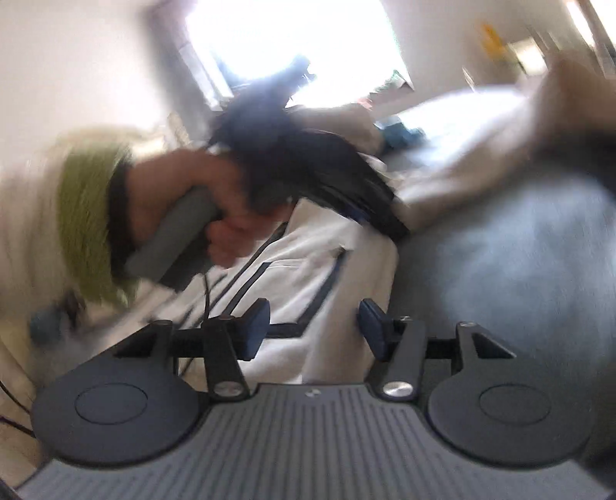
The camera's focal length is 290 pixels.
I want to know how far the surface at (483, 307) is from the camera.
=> 15.6 cm.
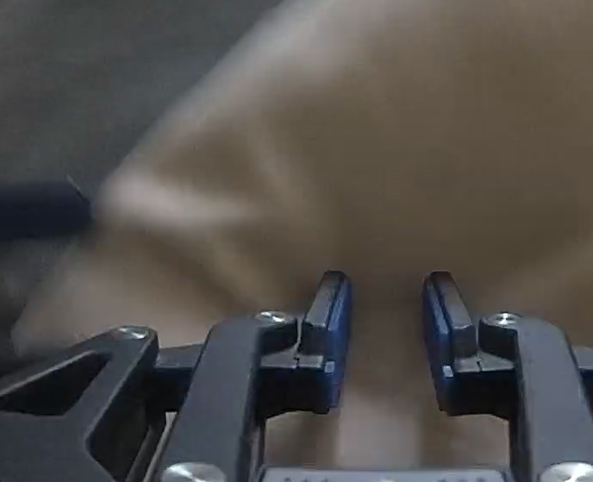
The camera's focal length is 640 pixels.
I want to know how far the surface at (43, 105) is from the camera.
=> 37.6 cm.
